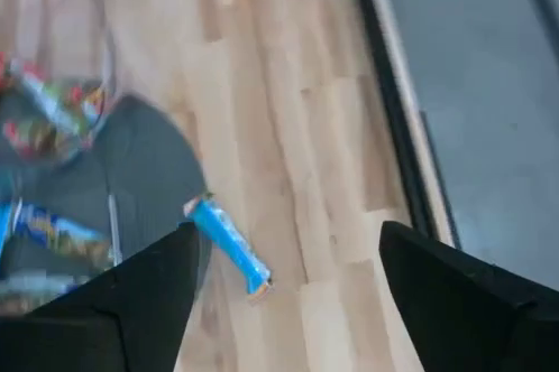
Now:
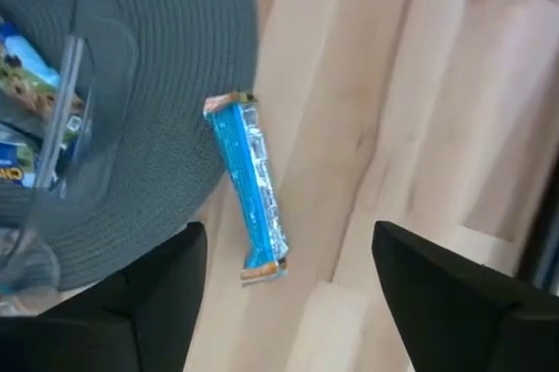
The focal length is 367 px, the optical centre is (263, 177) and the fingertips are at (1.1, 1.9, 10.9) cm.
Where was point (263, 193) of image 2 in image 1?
[239, 243]
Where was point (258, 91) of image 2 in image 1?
[211, 188]
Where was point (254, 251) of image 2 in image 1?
[249, 281]
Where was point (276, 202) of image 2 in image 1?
[250, 245]
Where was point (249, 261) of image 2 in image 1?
[249, 289]
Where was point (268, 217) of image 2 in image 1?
[249, 256]
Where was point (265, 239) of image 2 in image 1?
[252, 270]
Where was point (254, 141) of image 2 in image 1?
[221, 216]
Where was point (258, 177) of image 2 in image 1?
[232, 235]
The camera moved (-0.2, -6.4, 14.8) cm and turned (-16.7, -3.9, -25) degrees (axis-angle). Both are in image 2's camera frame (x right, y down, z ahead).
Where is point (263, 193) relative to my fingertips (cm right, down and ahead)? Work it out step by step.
In image 1: (239, 243)
Lens distortion: small
Without the rotation = (239, 243) rotated by (16.7, 3.9, 25) degrees = (261, 128)
Shift in y = 128 - 193 = -65 px
Pixels from centre = 128 - 177 = -49 px
Depth = (focal length * move down - pixels from centre * move ahead) / shift = (367 * (-6.4) - (-49) * 14.8) / (-65) = (-2348.8 - (-725.2)) / (-65) = -1623.6 / (-65) = 25.0 cm
Right of the camera = (x - centre x) * depth / focal length = (263 - 263) * 25.0 / 367 = 0.0 cm
Down from the camera = (y - centre y) * depth / focal length = (193 - 177) * 25.0 / 367 = 1.1 cm
Offset = (right, down, depth) - fingertips = (0.0, 1.1, 25.0) - (1.1, 1.9, 10.9) = (-1.1, -0.8, 14.1) cm
Between the fingers? no
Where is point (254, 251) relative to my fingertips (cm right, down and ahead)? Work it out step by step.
In image 1: (249, 281)
Lens distortion: small
Without the rotation = (249, 281) rotated by (16.7, 3.9, 25) degrees = (255, 165)
Shift in y = 165 - 251 = -86 px
Pixels from centre = 165 - 177 = -12 px
Depth = (focal length * move down - pixels from centre * move ahead) / shift = (367 * (-6.4) - (-12) * 14.8) / (-86) = (-2348.8 - (-177.6)) / (-86) = -2171.2 / (-86) = 25.2 cm
Right of the camera = (x - centre x) * depth / focal length = (254 - 263) * 25.2 / 367 = -0.6 cm
Down from the camera = (y - centre y) * depth / focal length = (251 - 177) * 25.2 / 367 = 5.1 cm
Offset = (right, down, depth) - fingertips = (-0.6, 5.1, 25.2) - (1.1, 1.9, 10.9) = (-1.7, 3.2, 14.3) cm
Between the fingers? no
